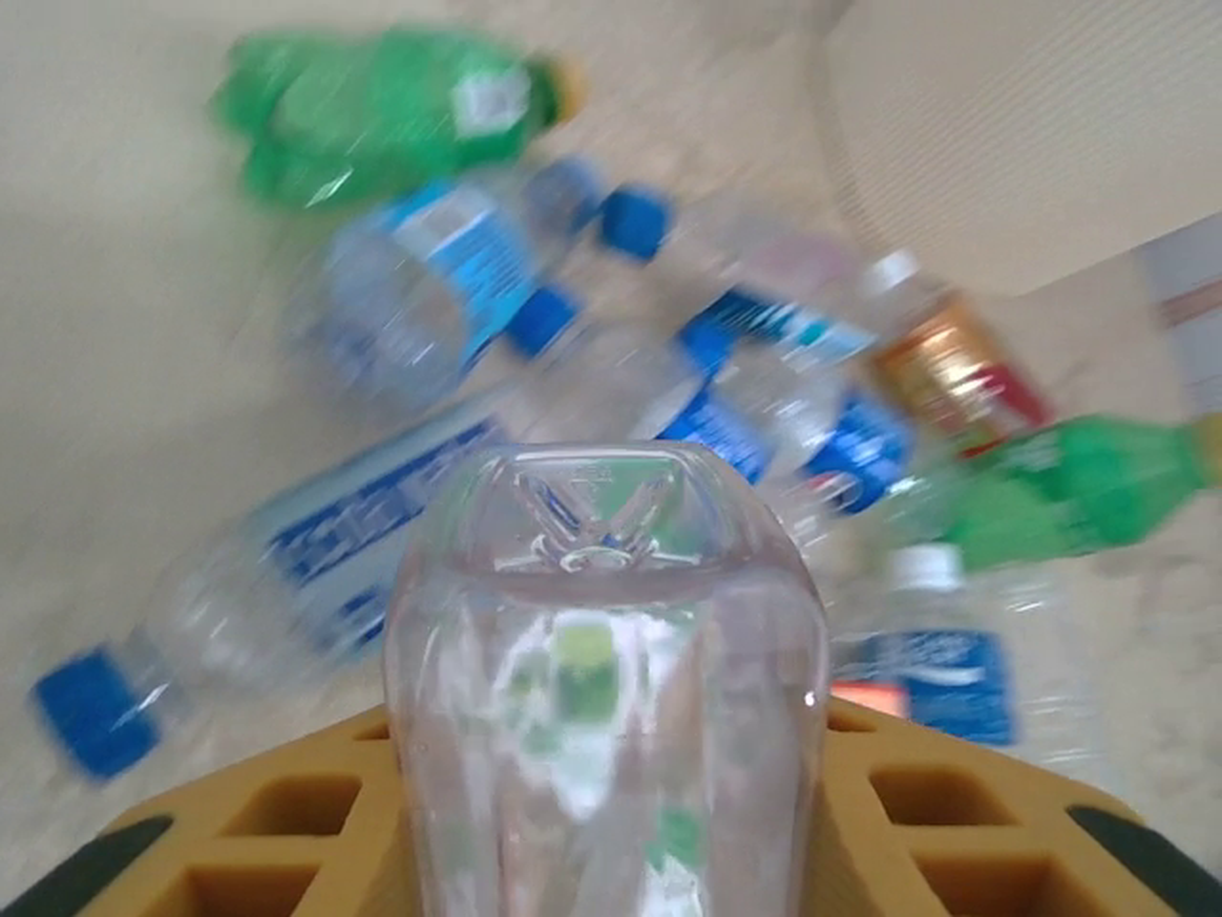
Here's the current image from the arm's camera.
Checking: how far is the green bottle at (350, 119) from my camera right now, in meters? It's 0.247 meters away.
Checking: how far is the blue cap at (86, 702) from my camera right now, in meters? It's 0.184 meters away.
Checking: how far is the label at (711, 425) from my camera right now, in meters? It's 0.289 meters away.
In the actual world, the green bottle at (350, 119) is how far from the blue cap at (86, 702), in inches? About 7.5 inches.
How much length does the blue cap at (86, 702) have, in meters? Probably 0.031 meters.
